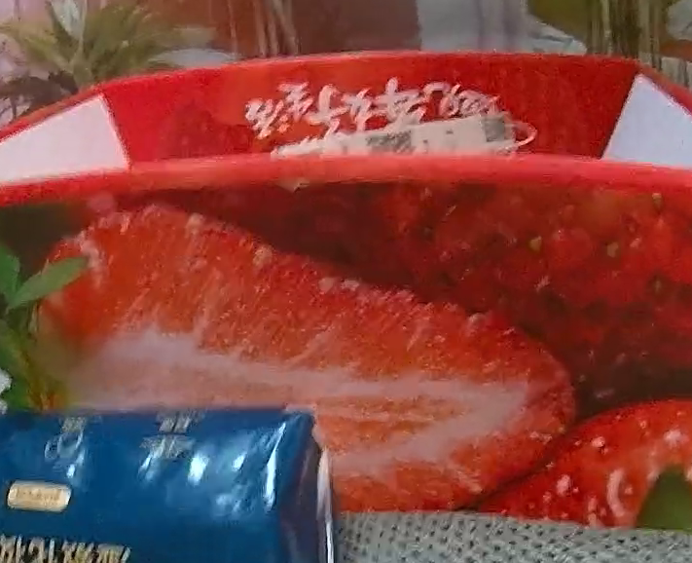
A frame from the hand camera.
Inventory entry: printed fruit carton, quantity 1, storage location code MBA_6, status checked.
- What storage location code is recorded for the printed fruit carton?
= The recorded storage location code is MBA_6.
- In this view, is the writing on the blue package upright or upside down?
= Upside down
- What's the camera's distance to the box at (346,338)? Answer in inches.
= 7
- Say whether point (190,533) sits closer to the lens than point (78,329) does. Return a boolean.
= True
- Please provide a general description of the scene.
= A red container printed with large images of strawberries fills most of the view, with a glossy blue package in front of it at the lower left. A grey textured surface is visible at the lower right, and some greenery appears in the background and along the left side.
